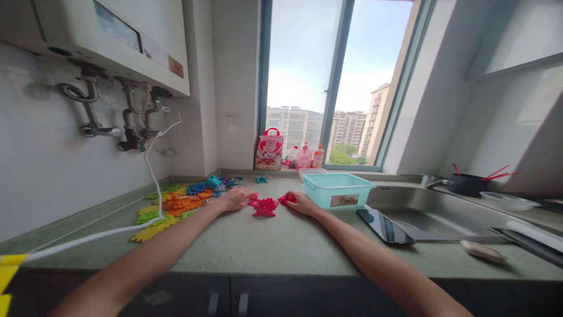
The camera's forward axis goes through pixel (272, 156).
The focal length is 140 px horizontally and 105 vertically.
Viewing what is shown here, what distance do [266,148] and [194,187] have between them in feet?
1.458

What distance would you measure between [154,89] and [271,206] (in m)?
0.655

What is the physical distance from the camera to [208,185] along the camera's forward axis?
2.062 feet

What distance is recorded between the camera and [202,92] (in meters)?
0.597

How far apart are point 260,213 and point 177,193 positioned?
1.226 ft

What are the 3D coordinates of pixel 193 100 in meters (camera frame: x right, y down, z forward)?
(-0.343, -0.323, 0.590)

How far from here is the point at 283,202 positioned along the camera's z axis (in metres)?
0.532

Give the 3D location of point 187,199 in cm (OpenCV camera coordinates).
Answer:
(-31.9, 21.4, 50.9)

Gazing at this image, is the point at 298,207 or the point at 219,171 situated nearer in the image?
the point at 298,207

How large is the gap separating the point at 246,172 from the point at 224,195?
0.387m

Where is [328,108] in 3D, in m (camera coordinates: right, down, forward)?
(0.357, -0.404, 0.867)

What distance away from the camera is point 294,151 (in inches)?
37.26

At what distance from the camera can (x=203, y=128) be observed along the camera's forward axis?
64.1 centimetres

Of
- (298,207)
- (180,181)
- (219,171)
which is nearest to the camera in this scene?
(298,207)

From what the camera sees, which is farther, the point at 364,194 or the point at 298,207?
the point at 364,194

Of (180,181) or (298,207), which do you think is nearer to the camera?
(298,207)

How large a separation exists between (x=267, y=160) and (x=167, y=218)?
0.555 m

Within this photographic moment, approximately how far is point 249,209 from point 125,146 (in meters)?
0.509

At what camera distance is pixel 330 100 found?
850 millimetres

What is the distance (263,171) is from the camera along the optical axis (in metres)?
0.860

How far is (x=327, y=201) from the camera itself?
489 millimetres

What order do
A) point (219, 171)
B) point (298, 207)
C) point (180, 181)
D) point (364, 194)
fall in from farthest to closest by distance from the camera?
point (219, 171), point (180, 181), point (364, 194), point (298, 207)

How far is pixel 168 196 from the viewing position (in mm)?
529
